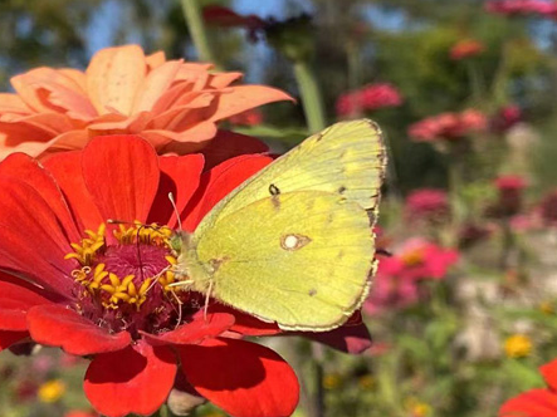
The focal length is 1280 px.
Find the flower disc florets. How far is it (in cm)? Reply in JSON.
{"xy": [128, 279], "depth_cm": 21.6}
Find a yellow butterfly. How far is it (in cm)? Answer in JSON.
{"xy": [297, 232], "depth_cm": 22.4}
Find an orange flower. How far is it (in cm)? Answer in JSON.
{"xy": [99, 108], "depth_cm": 23.9}
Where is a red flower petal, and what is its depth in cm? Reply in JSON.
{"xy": [5, 249], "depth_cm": 20.8}
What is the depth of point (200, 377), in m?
0.192
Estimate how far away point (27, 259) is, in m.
0.213
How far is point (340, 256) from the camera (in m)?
0.218
